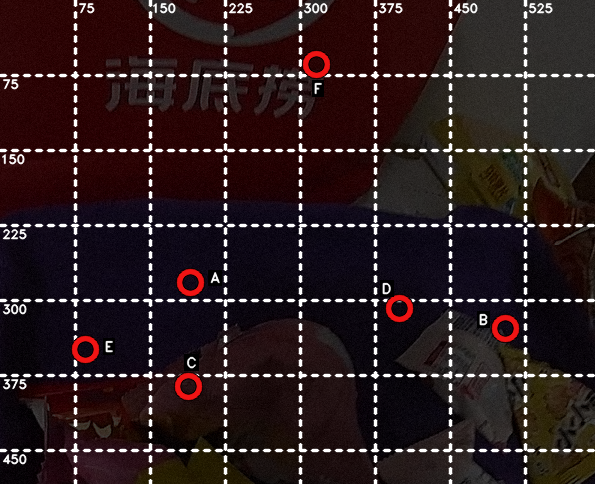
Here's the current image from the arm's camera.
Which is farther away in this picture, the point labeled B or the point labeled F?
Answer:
the point labeled B
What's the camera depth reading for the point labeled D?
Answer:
approx. 253 millimetres
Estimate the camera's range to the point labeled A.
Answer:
approx. 209 millimetres
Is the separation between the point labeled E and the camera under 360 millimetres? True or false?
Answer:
true
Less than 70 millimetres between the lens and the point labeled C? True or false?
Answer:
false
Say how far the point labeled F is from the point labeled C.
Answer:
approx. 149 millimetres
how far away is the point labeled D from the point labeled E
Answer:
approx. 163 millimetres
